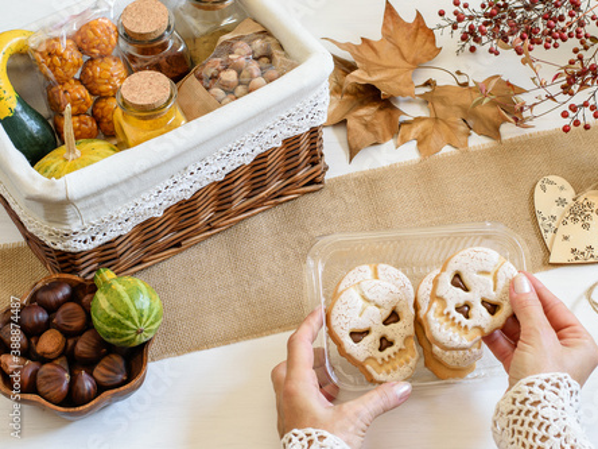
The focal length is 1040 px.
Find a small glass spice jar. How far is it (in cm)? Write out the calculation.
Pixel: (146, 108)
Edges: (120, 147), (166, 77)
Size in pixels = sqrt((166 - 120)^2 + (147 - 77)^2) = 84 px
True size ≈ 7.2 cm
Depth = focal length * true size / size in pixels = 1040 * 7.2 / 84 = 89.1 cm
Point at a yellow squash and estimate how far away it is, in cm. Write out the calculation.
Pixel: (73, 153)
Edges: (35, 169), (108, 142)
Size in pixels = sqrt((108 - 35)^2 + (169 - 142)^2) = 78 px
True size ≈ 6.7 cm
Depth = focal length * true size / size in pixels = 1040 * 6.7 / 78 = 89.3 cm
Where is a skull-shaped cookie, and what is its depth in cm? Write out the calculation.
Pixel: (438, 353)
Edges: (419, 285), (461, 376)
Size in pixels = sqrt((461 - 419)^2 + (376 - 285)^2) = 100 px
True size ≈ 8.7 cm
Depth = focal length * true size / size in pixels = 1040 * 8.7 / 100 = 90.5 cm
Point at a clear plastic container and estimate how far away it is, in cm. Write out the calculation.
Pixel: (414, 266)
Edges: (309, 309), (513, 233)
Size in pixels = sqrt((513 - 309)^2 + (309 - 233)^2) = 218 px
True size ≈ 20.4 cm
Depth = focal length * true size / size in pixels = 1040 * 20.4 / 218 = 97.3 cm
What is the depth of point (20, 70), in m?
0.96
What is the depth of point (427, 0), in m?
1.17
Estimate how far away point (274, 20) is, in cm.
95.1
